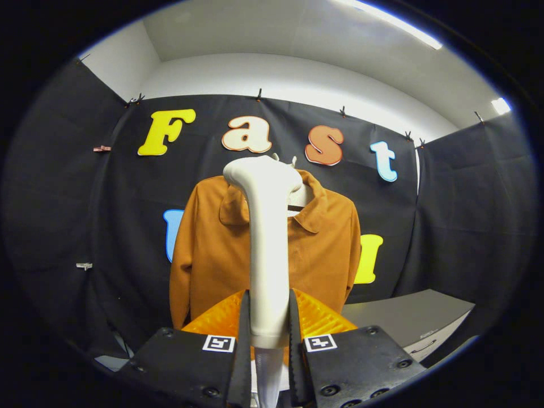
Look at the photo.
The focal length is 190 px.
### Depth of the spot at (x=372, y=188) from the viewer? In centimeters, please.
90.9

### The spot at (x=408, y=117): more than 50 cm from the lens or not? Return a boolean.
true

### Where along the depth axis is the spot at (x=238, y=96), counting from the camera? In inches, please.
34.7

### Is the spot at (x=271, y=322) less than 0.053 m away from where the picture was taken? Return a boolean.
false

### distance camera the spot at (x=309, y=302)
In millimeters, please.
107

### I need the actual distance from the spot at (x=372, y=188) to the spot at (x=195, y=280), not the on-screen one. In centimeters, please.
95.6

